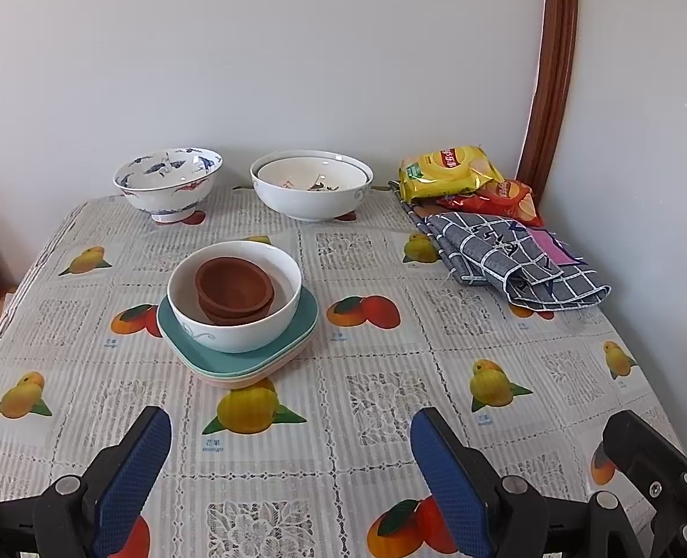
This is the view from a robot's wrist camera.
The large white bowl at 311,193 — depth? about 19.2in
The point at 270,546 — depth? about 7.8in
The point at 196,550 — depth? about 7.2in
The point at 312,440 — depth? about 10.8in
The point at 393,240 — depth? about 20.8in
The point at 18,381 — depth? about 9.9in
